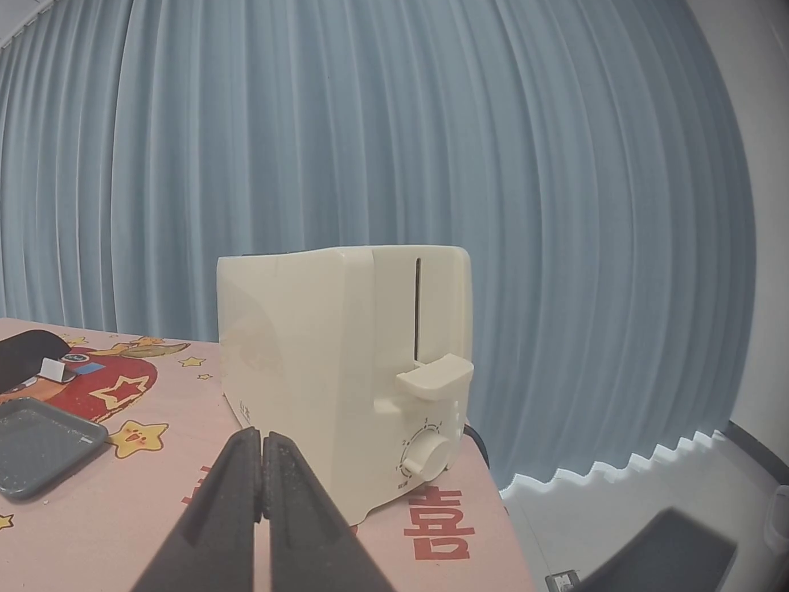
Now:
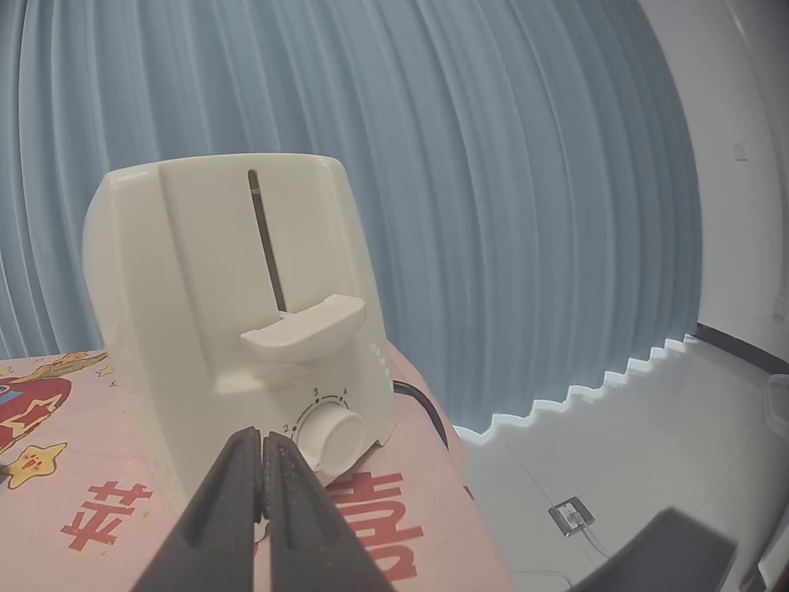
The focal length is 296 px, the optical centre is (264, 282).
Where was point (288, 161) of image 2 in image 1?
[440, 252]
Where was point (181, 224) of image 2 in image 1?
[380, 296]
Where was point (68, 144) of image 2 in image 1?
[162, 138]
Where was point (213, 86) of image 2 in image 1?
[310, 108]
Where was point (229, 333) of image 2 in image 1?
[385, 370]
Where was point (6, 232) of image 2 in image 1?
[87, 207]
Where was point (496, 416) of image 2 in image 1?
[517, 477]
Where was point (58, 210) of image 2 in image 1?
[142, 197]
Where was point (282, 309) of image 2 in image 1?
[416, 359]
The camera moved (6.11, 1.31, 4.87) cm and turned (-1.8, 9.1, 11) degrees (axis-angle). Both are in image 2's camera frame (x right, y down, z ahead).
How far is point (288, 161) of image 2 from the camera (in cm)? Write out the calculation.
In image 1: (440, 252)
Lens distortion: too large to triangulate
Estimated depth ≈ 12.4 cm
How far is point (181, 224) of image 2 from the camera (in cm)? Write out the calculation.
In image 1: (380, 296)
Lens distortion: small
Corrected for the turn = (380, 296) rotated by (1.8, -9.1, -11) degrees = (328, 269)
Parallax in x = 328 − 181 = 147 px
Pixels from centre = 328 − 264 = 64 px
Depth = (focal length × move right − pixels from centre × move ahead) ÷ parallax = (296 × 6.11 − 64 × 4.87) ÷ 147 = (1808.56 − 311.68) ÷ 147 = 1496.88 ÷ 147 = 10.2 cm
